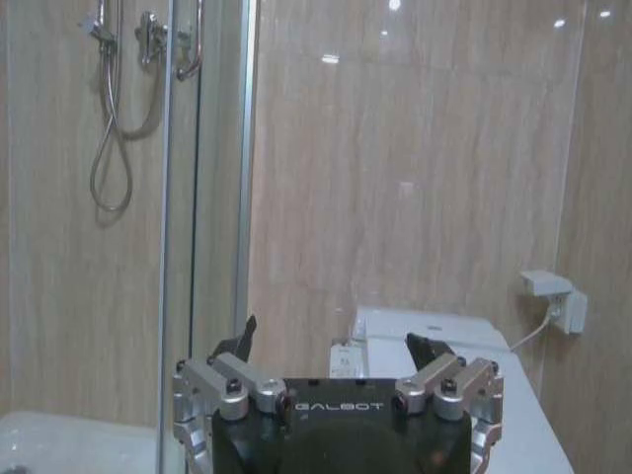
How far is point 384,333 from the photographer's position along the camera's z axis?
836 mm

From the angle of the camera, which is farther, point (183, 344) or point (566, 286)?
point (566, 286)

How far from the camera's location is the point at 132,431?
110.4 cm

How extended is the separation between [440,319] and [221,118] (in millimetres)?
793

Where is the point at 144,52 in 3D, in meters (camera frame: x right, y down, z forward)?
(-0.570, -0.466, 1.040)

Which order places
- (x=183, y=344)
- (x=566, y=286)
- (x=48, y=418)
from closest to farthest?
(x=183, y=344), (x=566, y=286), (x=48, y=418)

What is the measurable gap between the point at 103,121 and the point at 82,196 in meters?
0.207

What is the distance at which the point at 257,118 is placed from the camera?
107.9 centimetres

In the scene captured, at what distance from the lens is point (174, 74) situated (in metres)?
0.675

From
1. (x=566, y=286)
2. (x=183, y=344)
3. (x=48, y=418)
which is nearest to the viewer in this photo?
(x=183, y=344)

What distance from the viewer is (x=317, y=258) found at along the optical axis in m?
1.097

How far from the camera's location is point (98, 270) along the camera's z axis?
3.681 ft

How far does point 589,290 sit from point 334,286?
771mm

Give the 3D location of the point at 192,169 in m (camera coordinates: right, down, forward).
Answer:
(-0.278, -0.121, 0.700)

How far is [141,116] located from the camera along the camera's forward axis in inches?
43.47

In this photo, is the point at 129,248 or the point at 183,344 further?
the point at 129,248

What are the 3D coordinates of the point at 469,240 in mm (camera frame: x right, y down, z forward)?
(517, -6, 1095)

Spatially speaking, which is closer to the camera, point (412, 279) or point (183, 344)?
point (183, 344)

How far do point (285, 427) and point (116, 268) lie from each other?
1.231m

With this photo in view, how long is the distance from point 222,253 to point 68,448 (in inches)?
26.93

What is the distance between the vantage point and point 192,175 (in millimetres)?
700

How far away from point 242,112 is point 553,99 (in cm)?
103.0

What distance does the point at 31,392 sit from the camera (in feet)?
3.634
